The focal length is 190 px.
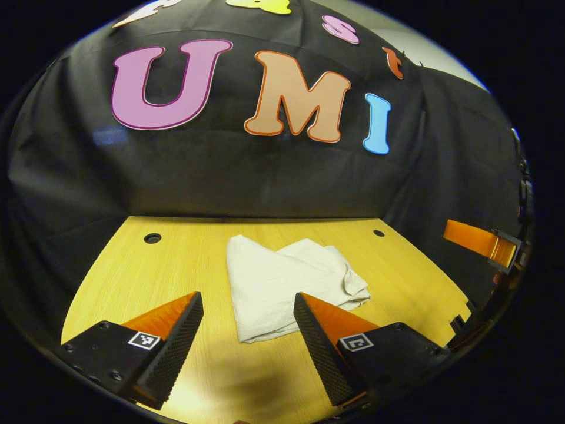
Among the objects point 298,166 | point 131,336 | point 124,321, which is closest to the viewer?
point 131,336

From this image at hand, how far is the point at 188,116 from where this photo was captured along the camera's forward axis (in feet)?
1.19

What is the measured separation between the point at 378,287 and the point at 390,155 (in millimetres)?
544

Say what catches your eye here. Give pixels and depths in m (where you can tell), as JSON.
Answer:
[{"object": "pale trousers", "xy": [282, 282]}, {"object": "yellow wooden table", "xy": [159, 277], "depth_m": 0.312}]

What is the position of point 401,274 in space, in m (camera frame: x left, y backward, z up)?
(-0.396, -0.492, -0.221)

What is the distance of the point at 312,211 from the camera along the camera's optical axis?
2.154 ft

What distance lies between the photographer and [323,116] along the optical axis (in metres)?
0.48

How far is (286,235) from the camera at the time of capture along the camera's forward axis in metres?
0.57

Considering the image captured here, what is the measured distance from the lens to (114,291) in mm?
231

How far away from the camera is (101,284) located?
228 mm

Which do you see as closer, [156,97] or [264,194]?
[156,97]

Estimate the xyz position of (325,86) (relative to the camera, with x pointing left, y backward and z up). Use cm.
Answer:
(-14.4, -42.4, 40.8)

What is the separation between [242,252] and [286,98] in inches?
18.10

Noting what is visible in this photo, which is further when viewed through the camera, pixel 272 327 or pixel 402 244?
pixel 402 244

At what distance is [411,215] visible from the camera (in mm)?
761

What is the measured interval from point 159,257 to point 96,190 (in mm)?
328

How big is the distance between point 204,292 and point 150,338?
296 millimetres

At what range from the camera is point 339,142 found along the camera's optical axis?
54.0 centimetres
